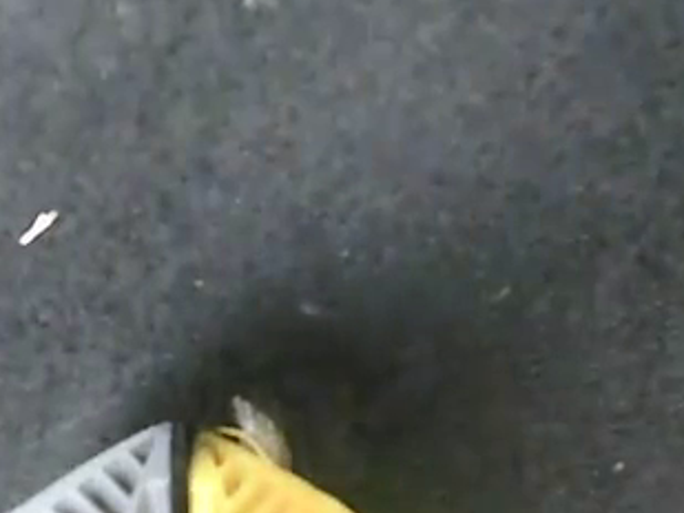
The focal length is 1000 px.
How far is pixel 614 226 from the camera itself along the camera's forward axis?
0.358ft

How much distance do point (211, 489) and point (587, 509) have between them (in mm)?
46

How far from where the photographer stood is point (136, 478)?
10.6cm

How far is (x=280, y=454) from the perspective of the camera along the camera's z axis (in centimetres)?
11.5

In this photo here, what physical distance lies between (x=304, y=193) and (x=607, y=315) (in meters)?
0.036

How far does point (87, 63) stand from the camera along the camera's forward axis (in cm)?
9.6

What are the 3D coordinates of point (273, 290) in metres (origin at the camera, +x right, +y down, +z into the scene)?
(-0.007, 0.004, 0.108)

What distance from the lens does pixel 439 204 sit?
106 mm

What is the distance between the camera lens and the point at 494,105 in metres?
0.102

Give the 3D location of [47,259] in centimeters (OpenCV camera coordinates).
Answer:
(-3.1, 0.0, 10.3)

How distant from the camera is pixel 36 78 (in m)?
0.096

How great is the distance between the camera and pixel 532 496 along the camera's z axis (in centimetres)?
12.2

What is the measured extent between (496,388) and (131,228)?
0.045 m

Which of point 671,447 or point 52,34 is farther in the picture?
point 671,447

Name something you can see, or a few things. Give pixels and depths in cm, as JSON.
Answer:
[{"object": "black cloth", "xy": [545, 49], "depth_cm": 10.1}]

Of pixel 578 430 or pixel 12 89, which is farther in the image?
pixel 578 430
